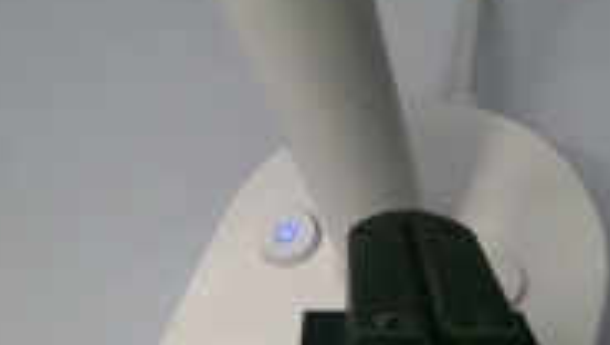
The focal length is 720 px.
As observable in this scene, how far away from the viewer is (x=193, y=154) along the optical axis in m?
0.255

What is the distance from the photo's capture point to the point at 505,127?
190 millimetres

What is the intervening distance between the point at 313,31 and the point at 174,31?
0.664 feet

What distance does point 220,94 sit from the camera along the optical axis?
26.8 centimetres

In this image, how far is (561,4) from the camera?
0.248 metres

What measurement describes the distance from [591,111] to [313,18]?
0.487 ft

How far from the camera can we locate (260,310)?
0.178 metres

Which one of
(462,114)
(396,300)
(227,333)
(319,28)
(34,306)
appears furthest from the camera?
(34,306)

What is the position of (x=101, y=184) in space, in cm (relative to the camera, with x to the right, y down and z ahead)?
(-7.2, 0.4, 25.9)

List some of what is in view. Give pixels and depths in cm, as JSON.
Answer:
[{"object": "power button", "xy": [290, 233], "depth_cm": 18.6}, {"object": "slanted pole", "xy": [293, 18], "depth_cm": 10.1}]

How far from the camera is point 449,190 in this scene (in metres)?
0.182

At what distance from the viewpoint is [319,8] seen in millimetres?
101

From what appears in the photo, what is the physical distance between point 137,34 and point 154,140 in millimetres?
59

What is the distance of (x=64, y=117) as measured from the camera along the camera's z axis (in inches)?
11.16

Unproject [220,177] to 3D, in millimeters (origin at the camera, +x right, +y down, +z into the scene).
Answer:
(-28, 2, 246)

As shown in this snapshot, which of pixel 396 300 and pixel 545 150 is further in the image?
pixel 545 150

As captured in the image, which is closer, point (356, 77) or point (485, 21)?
point (356, 77)

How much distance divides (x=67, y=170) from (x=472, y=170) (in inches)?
6.06
